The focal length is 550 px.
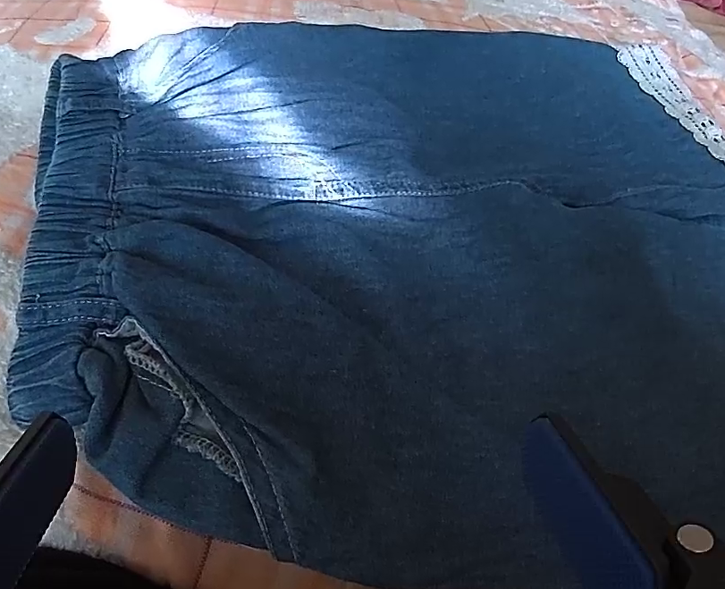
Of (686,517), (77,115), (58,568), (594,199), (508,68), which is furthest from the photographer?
(508,68)

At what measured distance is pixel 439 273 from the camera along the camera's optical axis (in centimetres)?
22.4

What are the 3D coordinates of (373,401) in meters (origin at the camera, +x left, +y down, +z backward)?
(-0.004, 0.035, -0.179)

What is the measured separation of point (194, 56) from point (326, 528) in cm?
26.4

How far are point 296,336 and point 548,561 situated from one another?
11.7cm

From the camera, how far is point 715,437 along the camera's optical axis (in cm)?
20.6

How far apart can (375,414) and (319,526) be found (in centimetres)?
4.1

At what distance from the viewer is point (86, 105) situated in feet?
0.804

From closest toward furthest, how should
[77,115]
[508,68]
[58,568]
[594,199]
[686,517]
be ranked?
[58,568] < [686,517] < [77,115] < [594,199] < [508,68]

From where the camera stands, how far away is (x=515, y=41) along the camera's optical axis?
40.7 cm

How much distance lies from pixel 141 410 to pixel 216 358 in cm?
2.9

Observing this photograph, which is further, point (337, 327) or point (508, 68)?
point (508, 68)

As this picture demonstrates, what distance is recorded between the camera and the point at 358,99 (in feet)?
0.943

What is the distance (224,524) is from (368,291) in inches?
3.99

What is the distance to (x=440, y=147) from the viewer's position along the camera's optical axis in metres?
0.281

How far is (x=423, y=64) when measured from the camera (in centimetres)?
35.2

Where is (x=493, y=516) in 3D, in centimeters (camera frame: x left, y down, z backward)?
(-4.5, 7.3, -17.0)

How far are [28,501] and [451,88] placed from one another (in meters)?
0.335

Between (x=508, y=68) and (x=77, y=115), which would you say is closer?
(x=77, y=115)

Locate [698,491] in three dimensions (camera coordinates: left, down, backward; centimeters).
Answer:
(-14.3, 8.3, -19.0)

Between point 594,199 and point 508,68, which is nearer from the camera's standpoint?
point 594,199

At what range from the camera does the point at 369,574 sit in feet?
0.511

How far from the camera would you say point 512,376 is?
203 millimetres
